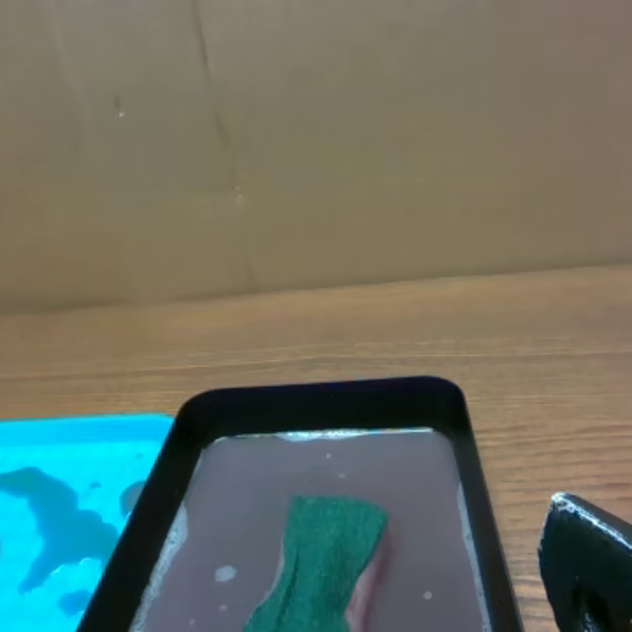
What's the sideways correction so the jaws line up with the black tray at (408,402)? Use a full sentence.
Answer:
The left/right displacement of the black tray relative to the tool tip is 9.4 centimetres right.
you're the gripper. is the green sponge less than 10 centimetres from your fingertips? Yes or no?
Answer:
no
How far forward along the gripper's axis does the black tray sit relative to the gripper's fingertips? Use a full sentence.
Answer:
The gripper's remaining advance to be level with the black tray is 25.0 centimetres.
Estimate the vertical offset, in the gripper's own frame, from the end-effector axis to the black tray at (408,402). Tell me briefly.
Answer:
You'd move 14.1 centimetres down.
